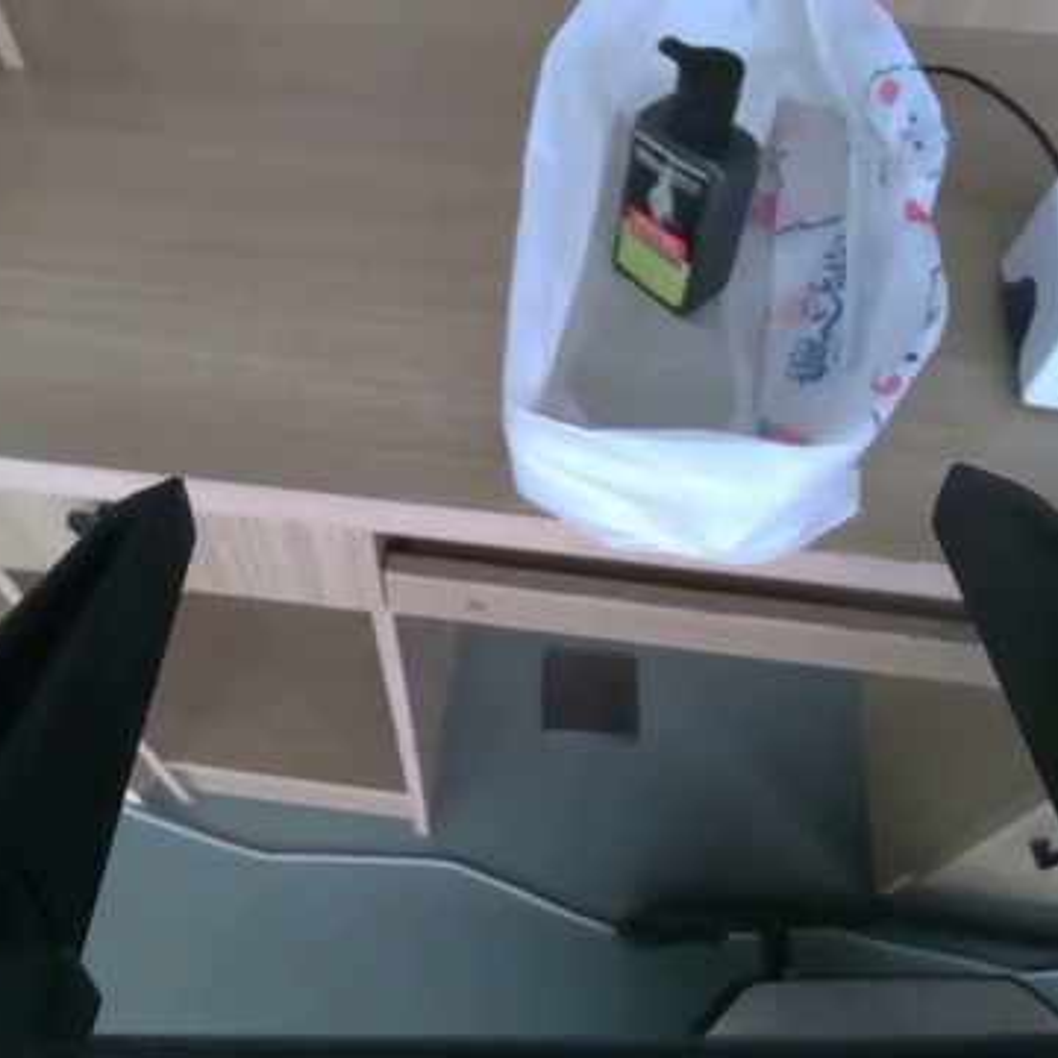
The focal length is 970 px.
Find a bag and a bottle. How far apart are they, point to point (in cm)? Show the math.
Bag: pixel (668, 445), depth ≈ 35.7 cm
Bottle: pixel (695, 151), depth ≈ 44.4 cm
Gap in the image plane ≈ 14.8 cm
Depth gap = 44.4 − 35.7 = 8.7 cm
Total distance = √(gap in the image plane² + depth gap²) = √(14.8² + 8.7²) = 17.2 cm
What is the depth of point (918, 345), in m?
0.394
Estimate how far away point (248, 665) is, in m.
1.013
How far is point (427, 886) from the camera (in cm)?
102.9
